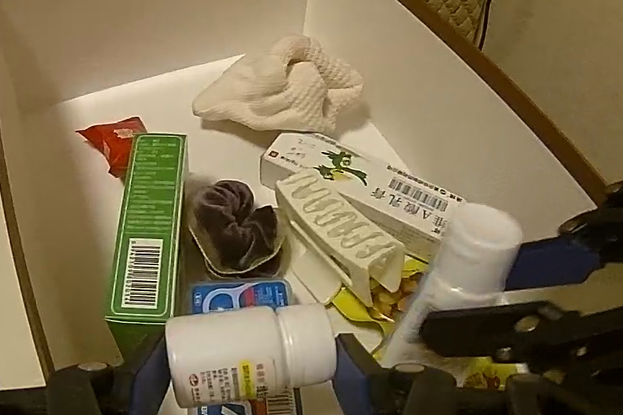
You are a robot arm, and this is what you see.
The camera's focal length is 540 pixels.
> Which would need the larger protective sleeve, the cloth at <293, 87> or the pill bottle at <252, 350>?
the cloth
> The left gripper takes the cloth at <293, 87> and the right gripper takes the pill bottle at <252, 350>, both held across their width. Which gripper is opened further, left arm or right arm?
left arm
